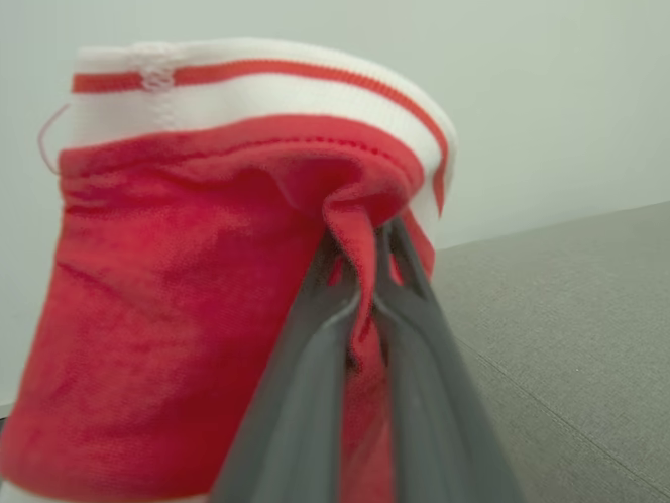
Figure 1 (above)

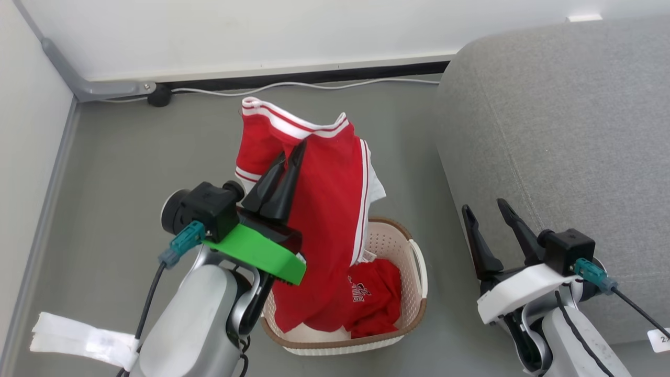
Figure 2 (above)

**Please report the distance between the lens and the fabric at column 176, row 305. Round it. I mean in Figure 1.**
About 4 in.

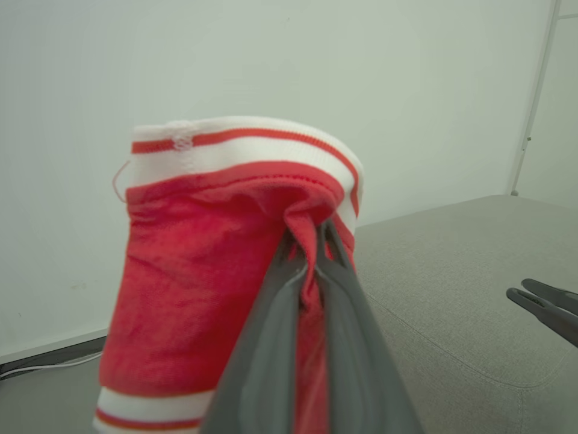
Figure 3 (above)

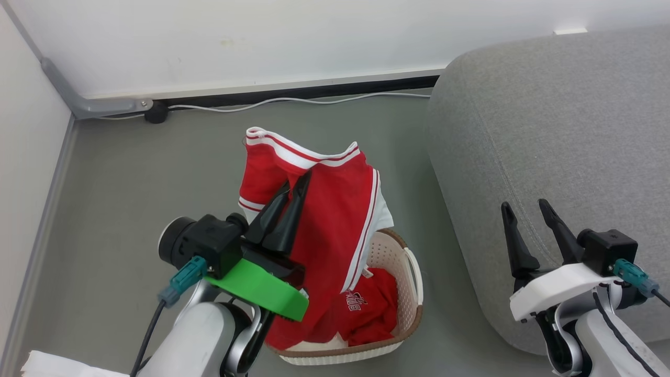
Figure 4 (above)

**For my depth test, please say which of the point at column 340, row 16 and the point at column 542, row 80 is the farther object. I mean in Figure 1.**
The point at column 542, row 80.

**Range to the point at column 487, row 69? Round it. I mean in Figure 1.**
About 36 in.

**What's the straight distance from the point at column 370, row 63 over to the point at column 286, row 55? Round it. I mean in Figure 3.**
About 12 in.

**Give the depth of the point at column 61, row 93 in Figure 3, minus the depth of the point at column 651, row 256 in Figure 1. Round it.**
-6 in.

